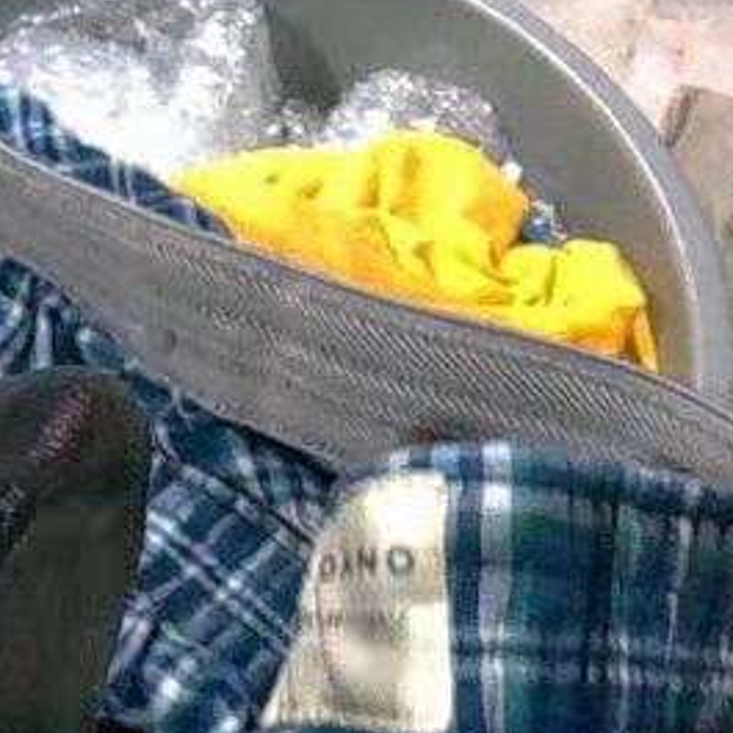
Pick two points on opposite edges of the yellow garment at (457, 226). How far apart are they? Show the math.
Actual span ~ 12.4 cm
Edges: (227, 160), (634, 277)
Apparent span = sqrt((634 - 227)**2 + (277 - 160)**2) = 423 px
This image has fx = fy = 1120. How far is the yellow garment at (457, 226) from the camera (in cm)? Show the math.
Distance = focal length * actual span / apparent span = 1120 * 12.4 / 423 = 32.8 cm
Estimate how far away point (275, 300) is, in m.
0.193
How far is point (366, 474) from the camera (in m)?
0.152
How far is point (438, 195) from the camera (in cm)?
33.6
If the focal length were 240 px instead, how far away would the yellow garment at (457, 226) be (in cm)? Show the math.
Distance = focal length * actual span / apparent span = 240 * 12.4 / 423 = 7.0 cm
